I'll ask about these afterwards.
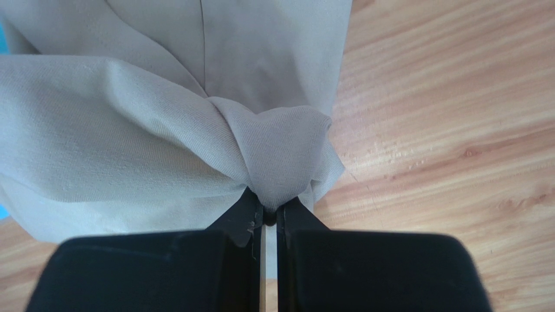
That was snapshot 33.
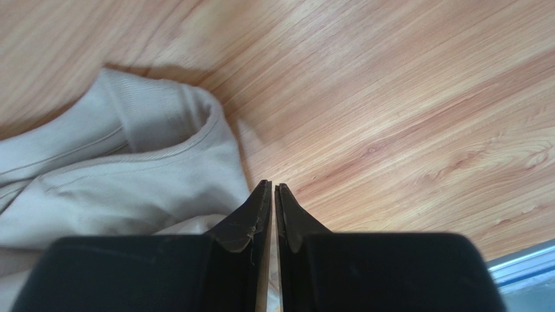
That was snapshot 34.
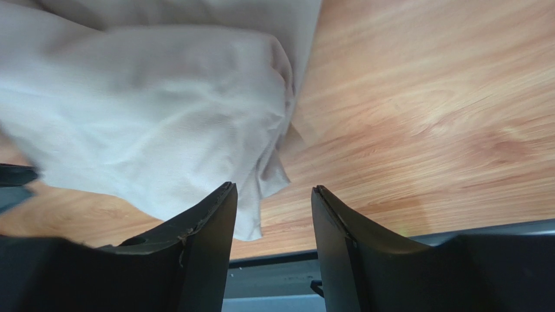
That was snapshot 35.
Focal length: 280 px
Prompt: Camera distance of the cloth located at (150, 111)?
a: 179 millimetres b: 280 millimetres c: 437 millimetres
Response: a

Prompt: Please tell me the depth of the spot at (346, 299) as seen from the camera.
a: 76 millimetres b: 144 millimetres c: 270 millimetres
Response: a

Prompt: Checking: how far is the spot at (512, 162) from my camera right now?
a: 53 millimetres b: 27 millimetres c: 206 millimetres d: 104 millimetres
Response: c

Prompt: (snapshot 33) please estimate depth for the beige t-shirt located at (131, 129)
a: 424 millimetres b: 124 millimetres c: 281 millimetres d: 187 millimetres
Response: b

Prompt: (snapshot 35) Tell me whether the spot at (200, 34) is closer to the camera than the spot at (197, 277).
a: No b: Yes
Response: a

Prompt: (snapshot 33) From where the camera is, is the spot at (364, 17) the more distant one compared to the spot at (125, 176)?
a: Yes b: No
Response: a

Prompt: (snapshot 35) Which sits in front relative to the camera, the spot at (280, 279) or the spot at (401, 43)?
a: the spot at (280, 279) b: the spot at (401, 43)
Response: b

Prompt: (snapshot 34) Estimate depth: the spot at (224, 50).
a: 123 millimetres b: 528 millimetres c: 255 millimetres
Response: a

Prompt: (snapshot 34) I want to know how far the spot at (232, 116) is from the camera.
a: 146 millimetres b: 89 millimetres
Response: a

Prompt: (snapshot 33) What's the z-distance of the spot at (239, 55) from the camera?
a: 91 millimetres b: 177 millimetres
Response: b

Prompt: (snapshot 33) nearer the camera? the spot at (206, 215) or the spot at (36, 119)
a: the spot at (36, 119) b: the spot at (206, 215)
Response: a

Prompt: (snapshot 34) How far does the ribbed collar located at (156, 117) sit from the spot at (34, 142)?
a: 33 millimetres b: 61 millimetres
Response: b

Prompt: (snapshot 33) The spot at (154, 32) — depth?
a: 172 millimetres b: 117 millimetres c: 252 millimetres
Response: a

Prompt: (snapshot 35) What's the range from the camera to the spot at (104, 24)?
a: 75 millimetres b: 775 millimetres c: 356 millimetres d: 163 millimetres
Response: d

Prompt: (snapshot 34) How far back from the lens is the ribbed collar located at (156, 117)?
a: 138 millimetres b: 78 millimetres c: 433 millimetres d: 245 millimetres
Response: a

